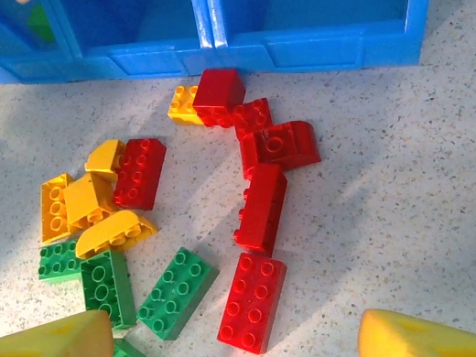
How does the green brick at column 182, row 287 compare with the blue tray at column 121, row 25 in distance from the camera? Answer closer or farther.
Closer

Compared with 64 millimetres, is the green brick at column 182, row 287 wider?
No

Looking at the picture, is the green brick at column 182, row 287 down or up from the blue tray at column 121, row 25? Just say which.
Down

